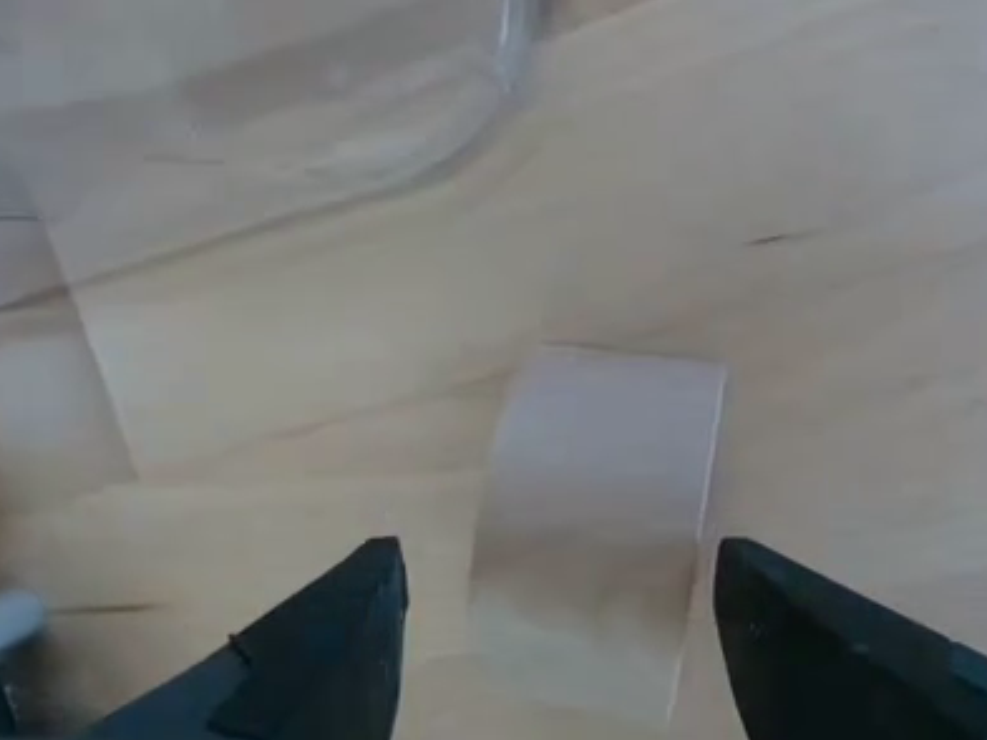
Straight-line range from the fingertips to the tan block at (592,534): 0.5in.
